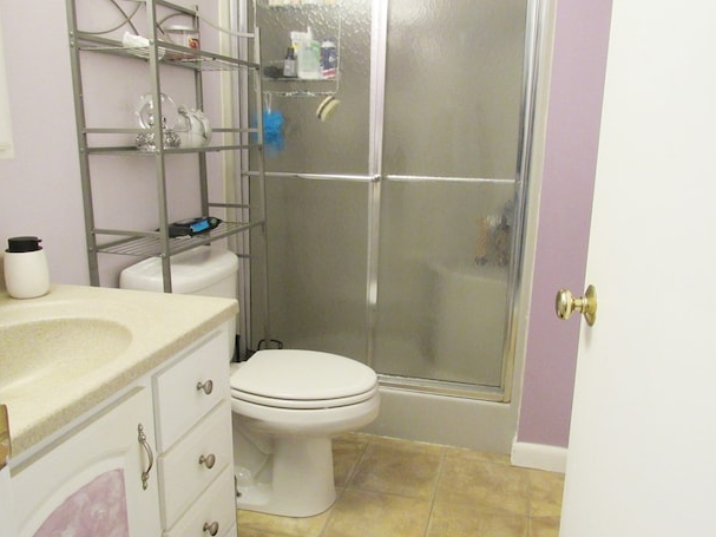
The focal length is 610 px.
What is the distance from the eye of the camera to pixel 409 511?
2.02 m

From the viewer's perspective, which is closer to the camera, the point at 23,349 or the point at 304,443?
the point at 23,349

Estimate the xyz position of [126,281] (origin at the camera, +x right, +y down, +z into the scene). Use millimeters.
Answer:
(-674, 38, 1782)

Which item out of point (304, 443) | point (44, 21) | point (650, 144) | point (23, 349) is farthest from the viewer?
point (304, 443)

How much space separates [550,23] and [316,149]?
941mm

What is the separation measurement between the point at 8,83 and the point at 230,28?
112 cm

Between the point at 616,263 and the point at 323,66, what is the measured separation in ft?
5.49

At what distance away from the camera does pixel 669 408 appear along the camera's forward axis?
0.68m

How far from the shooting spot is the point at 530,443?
2305 millimetres

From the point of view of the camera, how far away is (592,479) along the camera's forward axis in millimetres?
998

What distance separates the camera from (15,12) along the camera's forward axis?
4.60 ft

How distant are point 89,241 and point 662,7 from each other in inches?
58.2

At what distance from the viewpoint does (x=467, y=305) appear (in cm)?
237

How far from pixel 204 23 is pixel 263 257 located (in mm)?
890

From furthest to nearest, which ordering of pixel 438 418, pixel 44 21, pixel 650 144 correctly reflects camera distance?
pixel 438 418 > pixel 44 21 > pixel 650 144

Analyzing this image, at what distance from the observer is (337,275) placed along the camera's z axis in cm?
248

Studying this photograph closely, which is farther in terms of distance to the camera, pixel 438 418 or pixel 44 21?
pixel 438 418

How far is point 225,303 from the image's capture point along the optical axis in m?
1.42

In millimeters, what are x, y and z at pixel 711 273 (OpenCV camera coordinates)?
(341, 5, 594)

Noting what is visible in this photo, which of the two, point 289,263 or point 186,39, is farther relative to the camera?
point 289,263

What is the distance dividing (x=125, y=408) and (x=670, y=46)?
0.99 metres

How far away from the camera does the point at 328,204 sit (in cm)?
243

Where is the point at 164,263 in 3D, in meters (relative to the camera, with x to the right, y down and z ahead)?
(-0.54, -0.01, 1.70)
